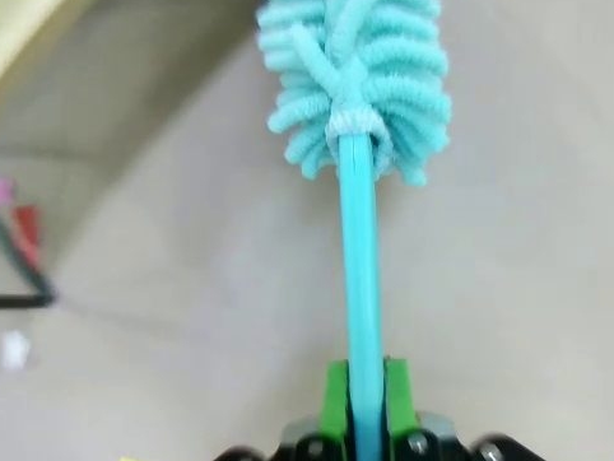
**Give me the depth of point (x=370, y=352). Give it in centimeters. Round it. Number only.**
12

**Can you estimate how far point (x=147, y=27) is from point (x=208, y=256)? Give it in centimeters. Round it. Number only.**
19

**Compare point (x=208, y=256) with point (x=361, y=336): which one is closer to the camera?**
point (x=361, y=336)

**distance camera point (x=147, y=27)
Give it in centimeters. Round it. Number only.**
32

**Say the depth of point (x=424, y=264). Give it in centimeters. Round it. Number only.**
28

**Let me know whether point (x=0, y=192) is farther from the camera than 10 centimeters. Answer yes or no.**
yes

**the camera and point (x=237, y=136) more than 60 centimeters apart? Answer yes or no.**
no

